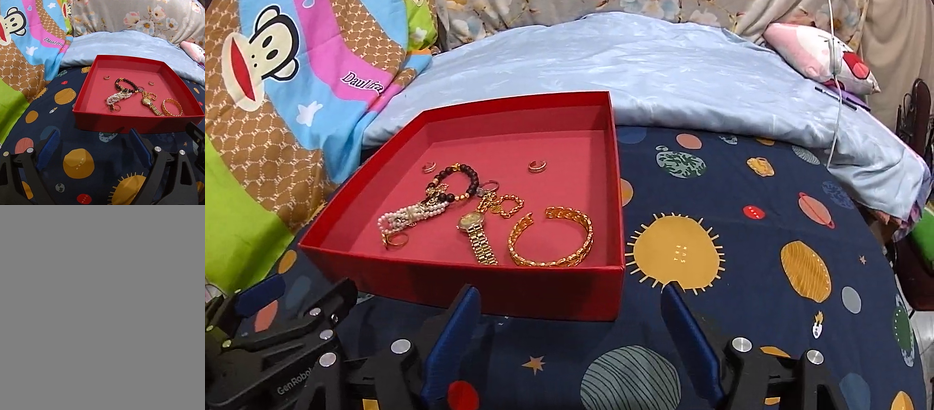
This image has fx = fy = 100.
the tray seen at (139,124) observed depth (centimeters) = 12.7
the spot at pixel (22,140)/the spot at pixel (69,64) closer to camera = spot at pixel (22,140)
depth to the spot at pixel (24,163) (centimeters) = 4.2
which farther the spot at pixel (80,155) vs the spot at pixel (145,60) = spot at pixel (145,60)
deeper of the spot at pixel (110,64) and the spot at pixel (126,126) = spot at pixel (110,64)
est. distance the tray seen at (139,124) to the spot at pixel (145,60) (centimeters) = 24.6
